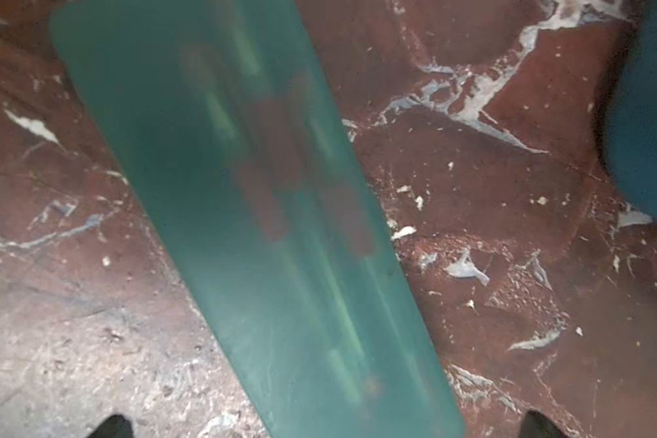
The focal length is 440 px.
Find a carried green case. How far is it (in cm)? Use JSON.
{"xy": [187, 54], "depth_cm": 13.4}
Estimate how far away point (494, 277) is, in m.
0.21
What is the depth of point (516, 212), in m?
0.21
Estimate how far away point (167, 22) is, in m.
0.13
